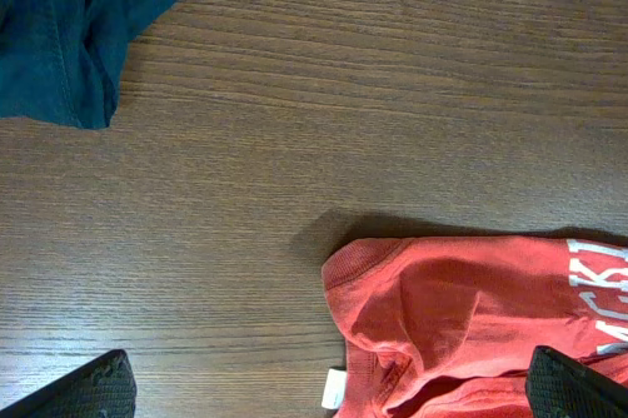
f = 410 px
relative to the small white tag, is the fabric at (x=448, y=304) left or right in the picture?

Right.

Relative to the small white tag, is the fabric at (x=448, y=304) up or down in the image?

Up.

